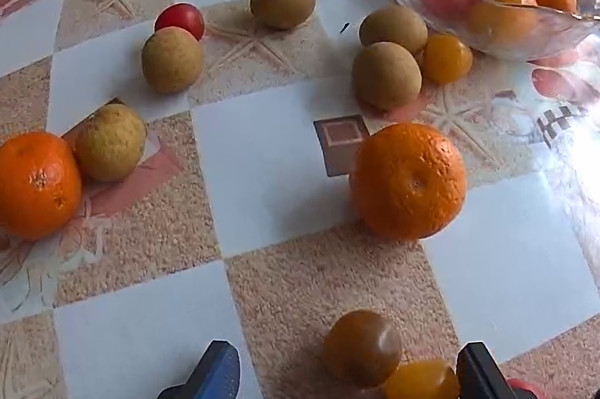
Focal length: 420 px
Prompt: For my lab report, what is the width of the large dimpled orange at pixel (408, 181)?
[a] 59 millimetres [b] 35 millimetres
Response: [b]

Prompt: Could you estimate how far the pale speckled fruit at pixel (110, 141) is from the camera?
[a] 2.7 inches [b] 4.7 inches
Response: [b]

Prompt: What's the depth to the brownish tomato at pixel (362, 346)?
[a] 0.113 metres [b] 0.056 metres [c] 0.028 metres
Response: [a]

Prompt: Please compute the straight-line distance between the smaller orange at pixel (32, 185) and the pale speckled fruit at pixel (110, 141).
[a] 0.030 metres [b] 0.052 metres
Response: [a]

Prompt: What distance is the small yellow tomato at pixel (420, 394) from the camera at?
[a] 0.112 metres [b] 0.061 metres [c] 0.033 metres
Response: [a]

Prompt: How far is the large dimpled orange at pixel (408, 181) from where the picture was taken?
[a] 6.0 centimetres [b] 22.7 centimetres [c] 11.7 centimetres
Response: [c]

